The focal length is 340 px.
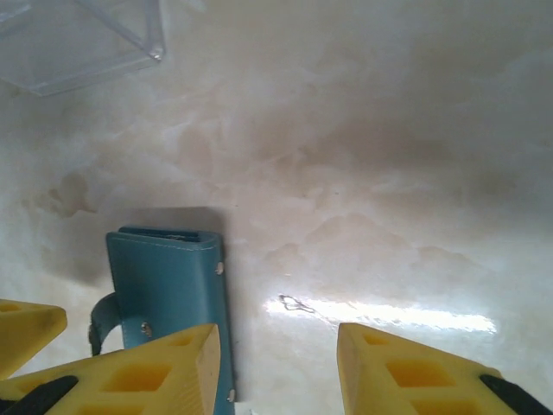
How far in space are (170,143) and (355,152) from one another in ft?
0.313

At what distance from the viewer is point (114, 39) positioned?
177 mm

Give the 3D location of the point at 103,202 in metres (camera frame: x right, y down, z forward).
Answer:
(-0.106, -0.005, 0.207)

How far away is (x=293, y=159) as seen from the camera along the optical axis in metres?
0.149

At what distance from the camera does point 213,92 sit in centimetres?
15.9

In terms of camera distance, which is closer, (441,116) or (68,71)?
(441,116)

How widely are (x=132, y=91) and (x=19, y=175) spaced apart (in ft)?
0.419

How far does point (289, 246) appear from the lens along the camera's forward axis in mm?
159

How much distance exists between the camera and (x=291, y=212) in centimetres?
15.5

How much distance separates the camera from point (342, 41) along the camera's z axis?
13.0 cm

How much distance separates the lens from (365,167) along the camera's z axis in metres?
0.137

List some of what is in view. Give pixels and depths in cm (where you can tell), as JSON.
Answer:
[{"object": "clear tray", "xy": [79, 44]}, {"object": "card holder", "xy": [168, 295], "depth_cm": 17.0}]

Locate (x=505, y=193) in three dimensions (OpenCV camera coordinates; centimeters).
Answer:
(8.0, -0.6, 11.8)

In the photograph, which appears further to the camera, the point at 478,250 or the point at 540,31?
the point at 478,250

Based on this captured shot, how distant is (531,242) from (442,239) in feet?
0.093

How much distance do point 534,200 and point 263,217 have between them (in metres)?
0.106

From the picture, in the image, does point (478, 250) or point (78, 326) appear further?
point (78, 326)

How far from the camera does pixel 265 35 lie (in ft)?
0.468
